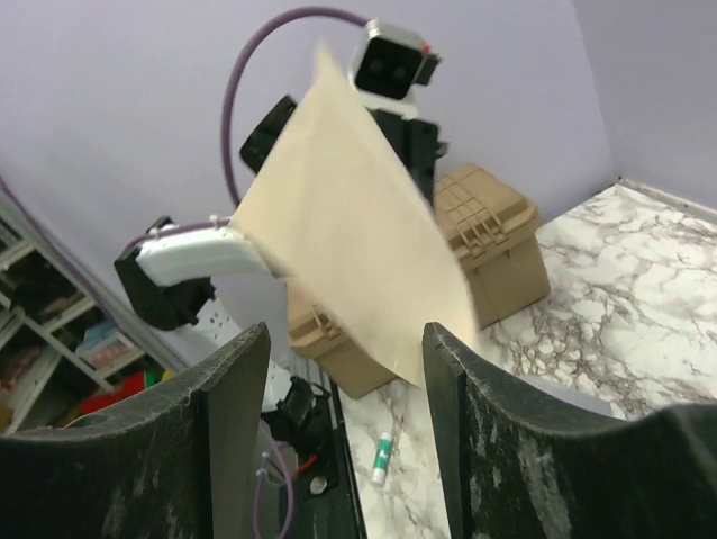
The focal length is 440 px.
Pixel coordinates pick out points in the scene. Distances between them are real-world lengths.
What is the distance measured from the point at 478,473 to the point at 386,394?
739 mm

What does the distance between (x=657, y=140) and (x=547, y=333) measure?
16.47 inches

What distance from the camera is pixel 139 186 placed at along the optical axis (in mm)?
798

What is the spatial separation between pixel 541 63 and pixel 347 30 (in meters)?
0.38

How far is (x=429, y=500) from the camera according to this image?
0.60 m

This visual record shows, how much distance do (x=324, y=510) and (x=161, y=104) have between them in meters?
0.71

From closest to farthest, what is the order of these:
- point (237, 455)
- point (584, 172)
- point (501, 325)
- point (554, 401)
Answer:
point (554, 401) → point (237, 455) → point (501, 325) → point (584, 172)

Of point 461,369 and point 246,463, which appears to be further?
point 246,463

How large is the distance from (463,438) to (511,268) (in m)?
0.67

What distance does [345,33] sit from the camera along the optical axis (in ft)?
2.45

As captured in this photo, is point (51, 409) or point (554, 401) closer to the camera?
point (554, 401)

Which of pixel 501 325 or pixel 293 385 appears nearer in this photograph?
pixel 293 385

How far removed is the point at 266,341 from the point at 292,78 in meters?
0.72

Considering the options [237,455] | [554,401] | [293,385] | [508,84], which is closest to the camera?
[554,401]

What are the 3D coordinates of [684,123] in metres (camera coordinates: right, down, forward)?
(0.533, -0.239, 0.708)

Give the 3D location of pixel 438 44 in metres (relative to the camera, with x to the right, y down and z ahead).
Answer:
(0.145, -0.406, 0.791)

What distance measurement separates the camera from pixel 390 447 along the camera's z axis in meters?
0.69

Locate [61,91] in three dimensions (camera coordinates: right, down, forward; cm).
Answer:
(-48.4, -28.9, 71.4)

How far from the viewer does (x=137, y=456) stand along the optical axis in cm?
6.3

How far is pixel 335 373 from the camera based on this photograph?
2.484ft

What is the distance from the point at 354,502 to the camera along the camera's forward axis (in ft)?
2.13

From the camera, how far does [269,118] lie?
0.36m

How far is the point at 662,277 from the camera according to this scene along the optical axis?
684mm
